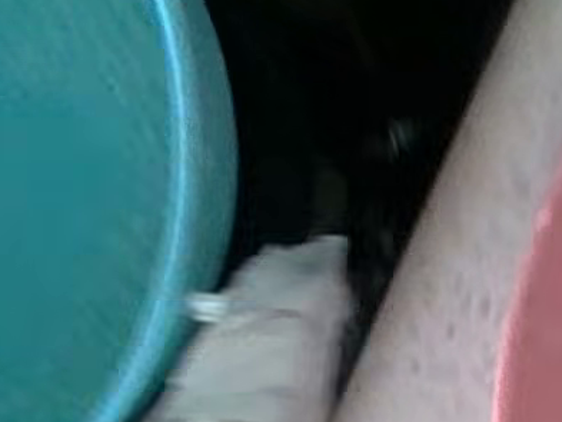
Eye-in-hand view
point (542, 153) camera distance (inches): 6.4
point (315, 19) depth estimate (inches): 6.6
camera depth of point (361, 405) (inches): 6.5
